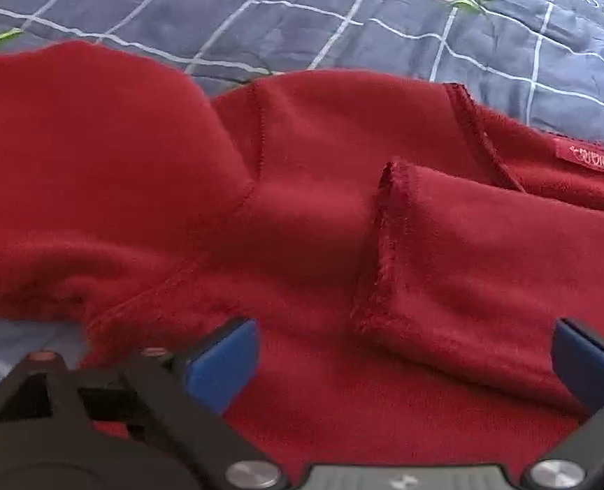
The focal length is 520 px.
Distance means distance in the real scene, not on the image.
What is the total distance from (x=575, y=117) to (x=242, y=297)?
240mm

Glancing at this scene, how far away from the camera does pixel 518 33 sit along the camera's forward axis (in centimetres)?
33.9

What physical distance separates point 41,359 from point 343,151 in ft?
0.577

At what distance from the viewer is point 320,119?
0.823 feet

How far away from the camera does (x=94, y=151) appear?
20.6cm

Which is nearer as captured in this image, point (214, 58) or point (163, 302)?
point (163, 302)

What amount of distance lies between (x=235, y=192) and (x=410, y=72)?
0.153 m

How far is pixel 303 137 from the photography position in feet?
0.800

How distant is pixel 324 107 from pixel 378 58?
0.227 ft

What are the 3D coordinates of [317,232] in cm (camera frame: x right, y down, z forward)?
(0.6, -0.5, 19.5)

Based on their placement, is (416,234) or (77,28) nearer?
(416,234)

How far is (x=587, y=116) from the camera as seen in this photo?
0.289 metres

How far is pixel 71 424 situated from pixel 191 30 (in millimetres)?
284

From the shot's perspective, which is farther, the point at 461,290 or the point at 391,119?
the point at 391,119

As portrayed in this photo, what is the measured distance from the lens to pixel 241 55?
29.3 cm

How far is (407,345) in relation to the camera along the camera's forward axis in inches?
7.02

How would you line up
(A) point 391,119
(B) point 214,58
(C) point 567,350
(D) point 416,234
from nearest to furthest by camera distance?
(C) point 567,350, (D) point 416,234, (A) point 391,119, (B) point 214,58

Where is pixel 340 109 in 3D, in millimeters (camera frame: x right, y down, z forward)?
(18, -68, 254)

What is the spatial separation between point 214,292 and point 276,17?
0.696ft

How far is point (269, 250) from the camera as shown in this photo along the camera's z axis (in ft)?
0.625

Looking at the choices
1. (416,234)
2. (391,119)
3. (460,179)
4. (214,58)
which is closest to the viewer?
(416,234)

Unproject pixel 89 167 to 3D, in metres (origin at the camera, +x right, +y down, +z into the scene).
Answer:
(-0.090, -0.030, 0.203)

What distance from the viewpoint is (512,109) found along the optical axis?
0.287m
